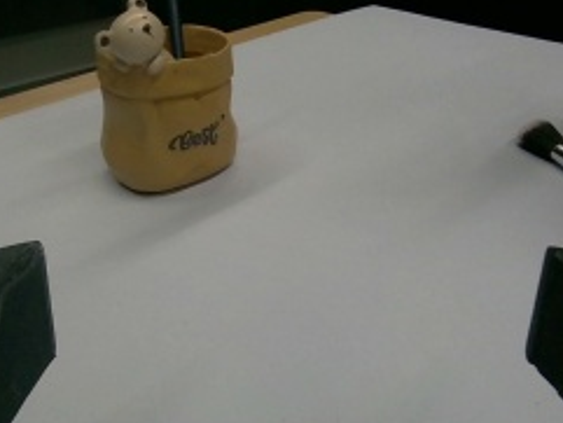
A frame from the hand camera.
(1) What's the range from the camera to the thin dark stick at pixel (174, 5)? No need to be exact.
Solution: Roughly 31 cm from the viewpoint.
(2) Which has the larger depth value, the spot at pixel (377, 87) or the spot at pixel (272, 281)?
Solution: the spot at pixel (377, 87)
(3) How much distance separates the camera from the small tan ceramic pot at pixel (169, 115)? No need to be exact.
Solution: Somewhere near 28 cm.
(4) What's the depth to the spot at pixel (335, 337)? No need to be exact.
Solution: The camera is 21 cm from the spot at pixel (335, 337).
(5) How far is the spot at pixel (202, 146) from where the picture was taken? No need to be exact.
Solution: 30 cm, roughly.
